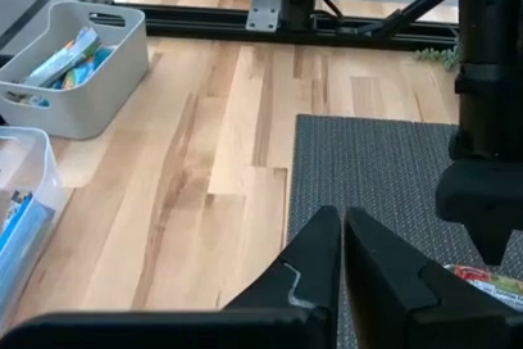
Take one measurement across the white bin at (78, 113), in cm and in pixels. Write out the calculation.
Actual size ≈ 21.7 cm
Edges: (7, 121), (144, 17)
Size in pixels = √((144 − 7)² + (121 − 17)²) = 172 px
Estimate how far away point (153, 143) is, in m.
0.51
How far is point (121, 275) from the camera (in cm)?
38.5
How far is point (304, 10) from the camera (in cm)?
66.9
